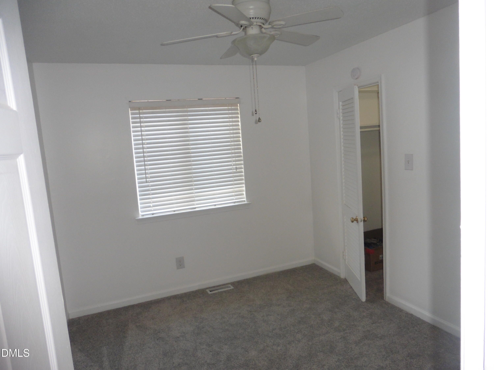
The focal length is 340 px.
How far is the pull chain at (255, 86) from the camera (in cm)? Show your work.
Edges: (254, 59), (256, 121)
Real size ≈ 37.8 cm
Size in pixels = √((256 - 254)² + (121 - 59)²) = 62 px
Depth = focal length · real size / size in pixels = 340 · 37.8 / 62 = 207.3 cm
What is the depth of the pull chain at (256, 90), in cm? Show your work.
Edges: (253, 60), (258, 122)
Real size ≈ 37.6 cm
Size in pixels = √((258 - 253)² + (122 - 60)²) = 62 px
Depth = focal length · real size / size in pixels = 340 · 37.6 / 62 = 206.2 cm
